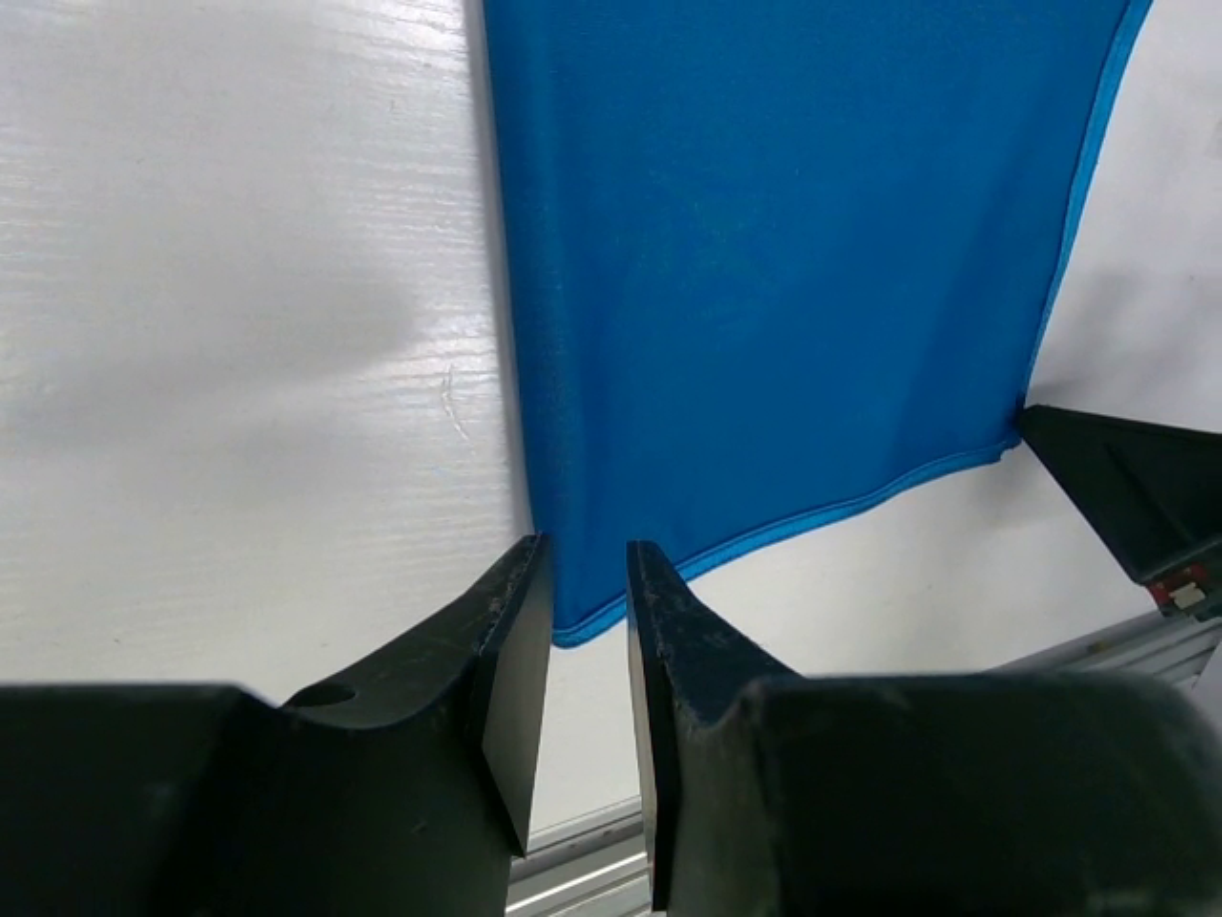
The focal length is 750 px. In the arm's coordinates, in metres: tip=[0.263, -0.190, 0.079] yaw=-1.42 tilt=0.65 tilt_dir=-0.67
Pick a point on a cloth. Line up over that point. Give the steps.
Cloth: at (791, 214)
Going straight down, the gripper lands at: (467, 428)
Gap right in the picture ≈ 0.105 m
Gap up in the picture ≈ 0.049 m
Picture right, in the arm's axes = (cos(yaw), sin(yaw)) = (cos(-1.42), sin(-1.42)) = (0.150, -0.989)
Picture up, in the arm's axes = (-sin(yaw), cos(yaw)) = (0.989, 0.150)
Move = gap right · picture right + gap up · picture up = 0.105 · (0.150, -0.989) + 0.049 · (0.989, 0.150) = (0.064, -0.096) m
Goal = tip + move = (0.263, -0.190) + (0.064, -0.096) = (0.327, -0.286) m
Distance to move = √(0.064² + (-0.096)²) = 0.115 m
Lined up before the move (within 0.02 m)? 0.115 ≥ 0.02, so no
